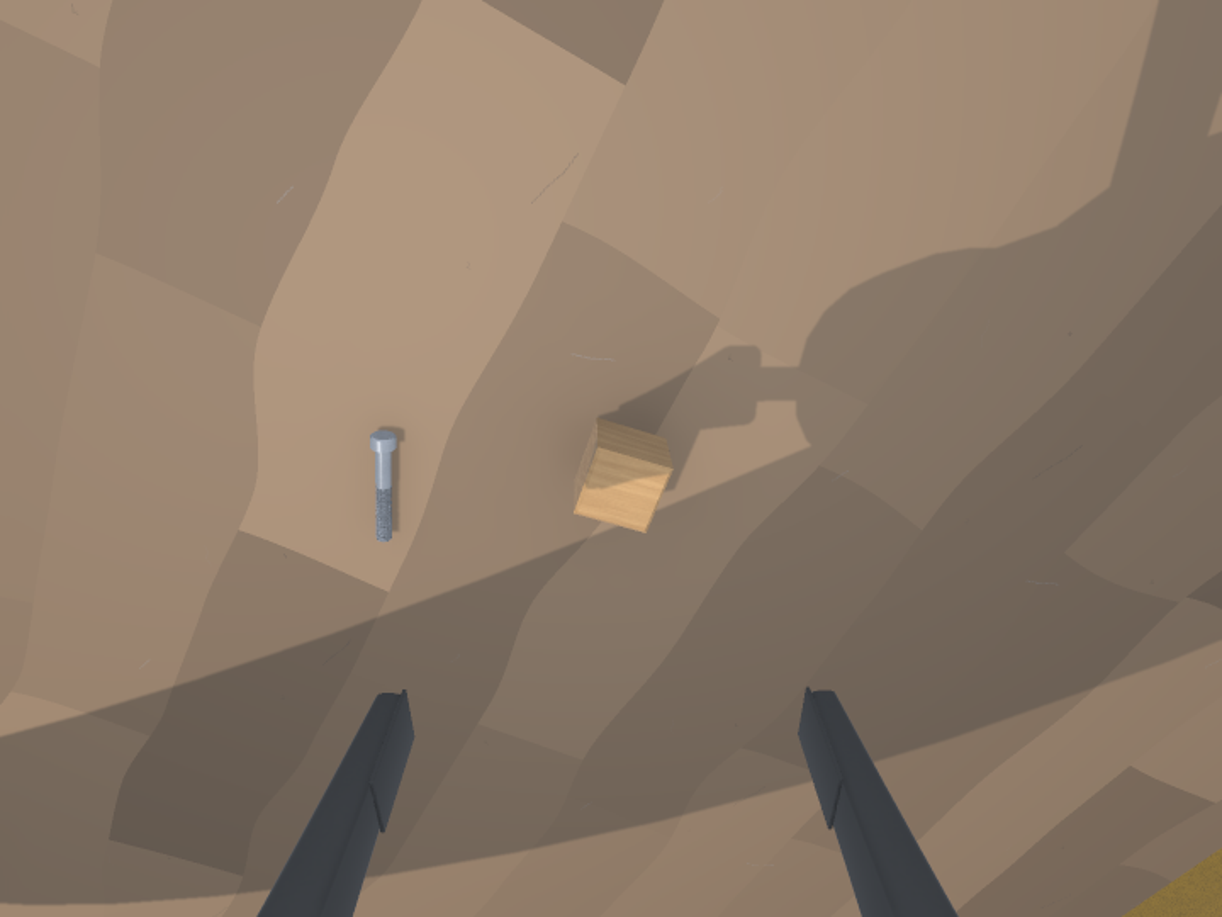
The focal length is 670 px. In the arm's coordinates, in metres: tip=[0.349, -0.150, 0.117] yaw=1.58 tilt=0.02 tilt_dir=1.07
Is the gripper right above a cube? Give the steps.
Cube: at (622, 476)
Spot straight below the gripper: (600, 501)
Error right in the picture: about 0.006 m
Error up in the picture: about 0.009 m
Picture right, in the arm's axes = (cos(yaw), sin(yaw)) = (cos(1.58), sin(1.58)) = (-0.009, 1.000)
Picture up, in the arm's axes = (-sin(yaw), cos(yaw)) = (-1.000, -0.009)
Move = error right * picture right + error up * picture up = 0.006 * (-0.009, 1.000) + 0.009 * (-1.000, -0.009) = (-0.009, 0.006) m
Target = tip + move = (0.349, -0.150) + (-0.009, 0.006) = (0.340, -0.144) m
Distance to move = sqrt((-0.009)^2 + 0.006^2) = 0.011 m
Lined up (within 0.02 m)? 0.011 < 0.02, so yes
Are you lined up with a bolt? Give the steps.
Bolt: at (384, 481)
Spot straight below the gripper: (600, 501)
Error right in the picture: about -0.067 m
Error up in the picture: about -0.001 m
Picture right, in the arm's axes = (cos(yaw), sin(yaw)) = (cos(1.58), sin(1.58)) = (-0.009, 1.000)
Picture up, in the arm's axes = (-sin(yaw), cos(yaw)) = (-1.000, -0.009)
Move = error right * picture right + error up * picture up = -0.067 * (-0.009, 1.000) + (-0.001) * (-1.000, -0.009) = (0.002, -0.067) m
Target = tip + move = (0.349, -0.150) + (0.002, -0.067) = (0.351, -0.217) m
Distance to move = sqrt(0.002^2 + (-0.067)^2) = 0.067 m
Lined up (within 0.02 m)? 0.067 >= 0.02, so no
